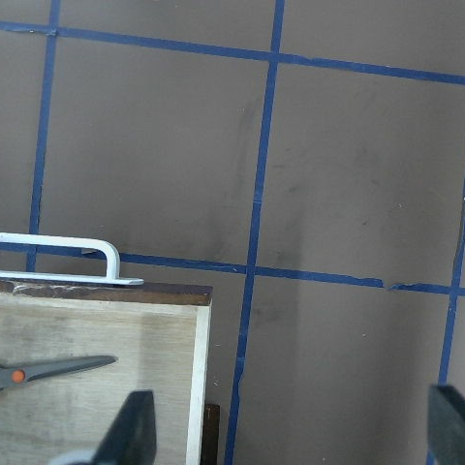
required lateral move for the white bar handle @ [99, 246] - Left
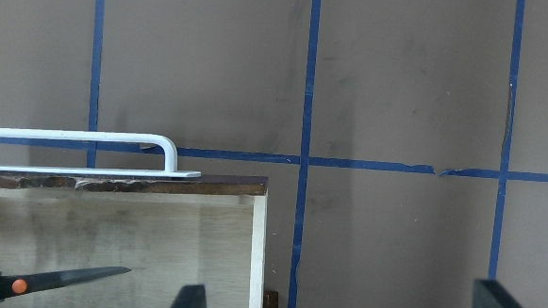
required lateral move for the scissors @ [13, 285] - Left
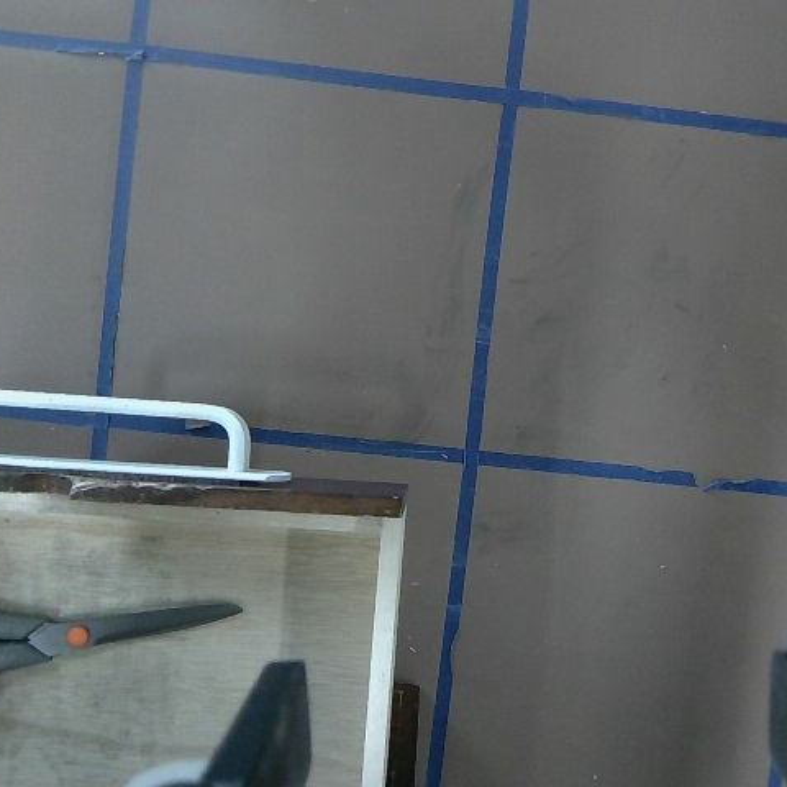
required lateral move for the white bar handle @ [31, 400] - Left
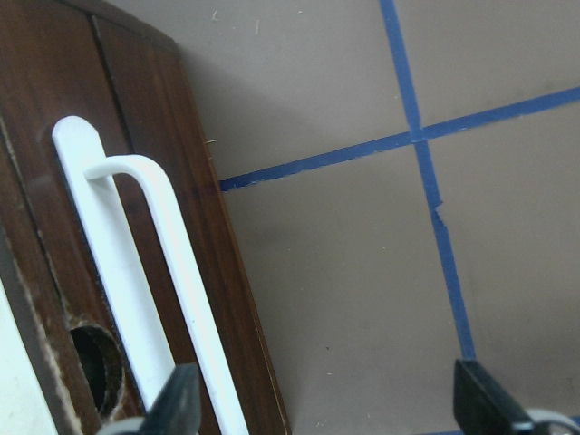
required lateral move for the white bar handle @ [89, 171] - Left
